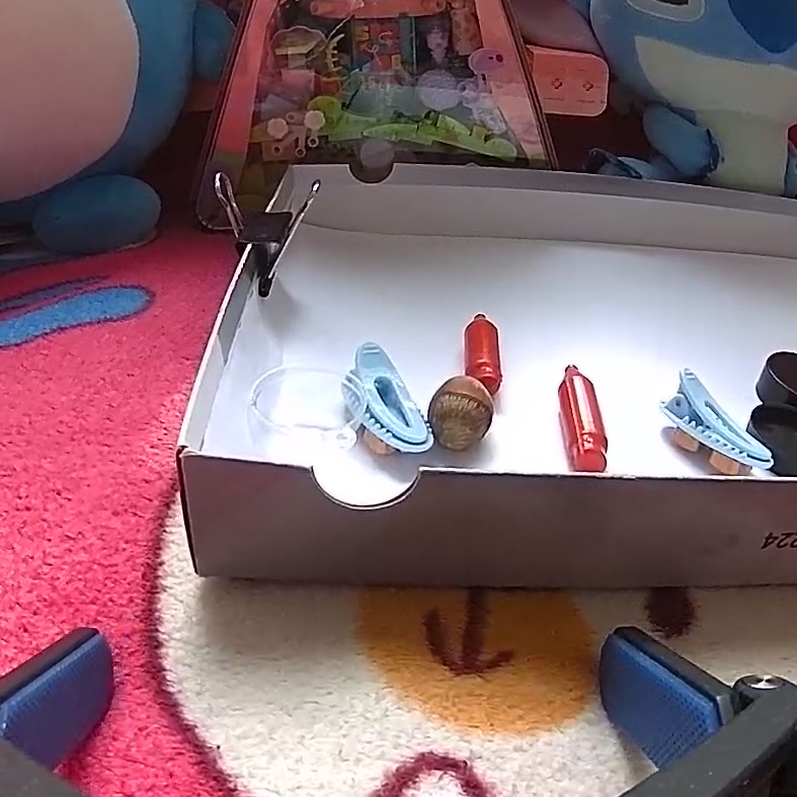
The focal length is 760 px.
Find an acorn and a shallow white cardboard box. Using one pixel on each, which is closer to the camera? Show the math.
Acorn: pixel (463, 406), depth ≈ 19.5 cm
Shallow white cardboard box: pixel (631, 283), depth ≈ 29.7 cm
Compare the depths: 19.5 < 29.7
Answer: acorn
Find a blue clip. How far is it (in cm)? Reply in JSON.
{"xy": [390, 419], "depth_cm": 19.7}
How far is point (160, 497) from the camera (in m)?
0.19
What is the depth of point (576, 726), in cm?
13.7
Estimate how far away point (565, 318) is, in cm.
26.9
